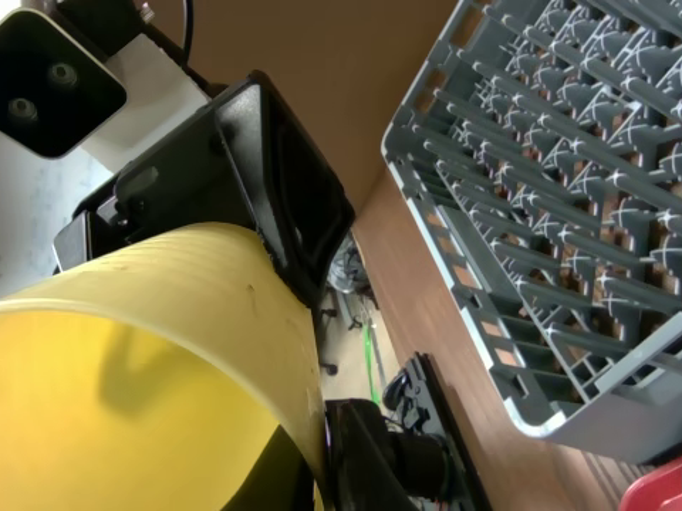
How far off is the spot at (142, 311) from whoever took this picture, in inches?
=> Maybe 2.7 inches.
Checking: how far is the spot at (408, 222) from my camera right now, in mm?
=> Around 747 millimetres.
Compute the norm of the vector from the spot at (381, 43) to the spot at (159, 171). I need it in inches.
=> ~24.9 inches
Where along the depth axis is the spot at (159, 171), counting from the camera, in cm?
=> It's 16.9 centimetres away.
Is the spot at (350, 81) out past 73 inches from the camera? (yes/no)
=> No
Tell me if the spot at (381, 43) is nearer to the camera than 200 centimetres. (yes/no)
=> Yes
